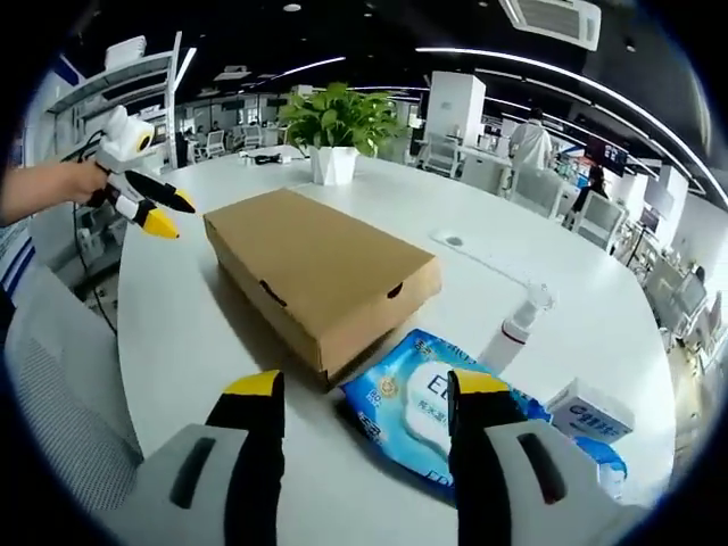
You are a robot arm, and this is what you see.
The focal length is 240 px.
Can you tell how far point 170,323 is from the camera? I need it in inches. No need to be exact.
approximately 9 in
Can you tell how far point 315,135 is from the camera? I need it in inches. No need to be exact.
approximately 24 in
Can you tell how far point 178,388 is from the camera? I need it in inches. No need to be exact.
approximately 7 in
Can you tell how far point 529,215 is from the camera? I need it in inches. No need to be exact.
approximately 28 in
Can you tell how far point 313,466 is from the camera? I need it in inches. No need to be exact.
approximately 6 in
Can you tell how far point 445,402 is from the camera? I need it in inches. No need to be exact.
approximately 7 in
